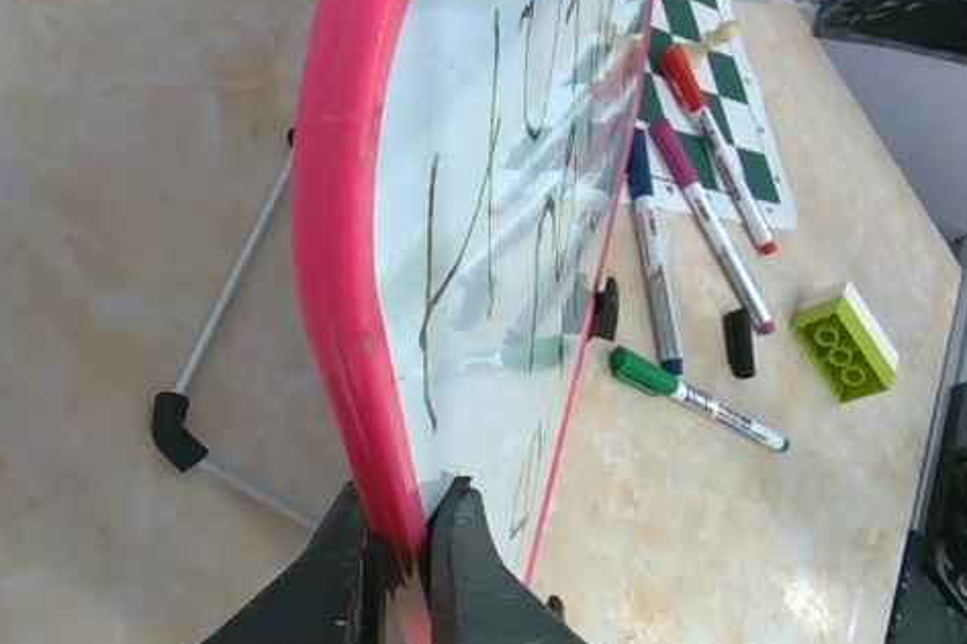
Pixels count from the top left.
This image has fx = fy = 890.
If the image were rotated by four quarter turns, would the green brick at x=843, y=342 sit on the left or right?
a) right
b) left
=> a
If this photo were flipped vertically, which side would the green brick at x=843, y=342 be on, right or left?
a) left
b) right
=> b
